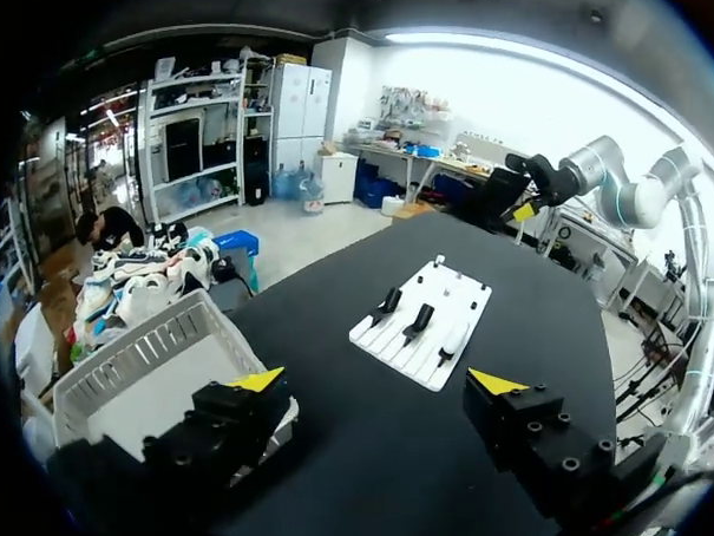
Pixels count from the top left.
The point at (x=340, y=143) and the point at (x=251, y=99): which of them is farther from the lens? Format: JSON
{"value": "point at (x=340, y=143)"}
Please report the distance between the lens and the point at (x=430, y=165). Give it in inches. Format: JSON
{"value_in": 104.8}
Tell me the distance from the viewpoint to the point at (x=390, y=312). Give it in inches. Format: JSON
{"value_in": 15.4}
If you measured from the camera, how much farther would the point at (x=294, y=306) be than the point at (x=345, y=341), in inches? Format: JSON
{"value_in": 2.3}
Is the point at (x=248, y=333) in excess of 9in from the lens? Format: JSON
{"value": true}
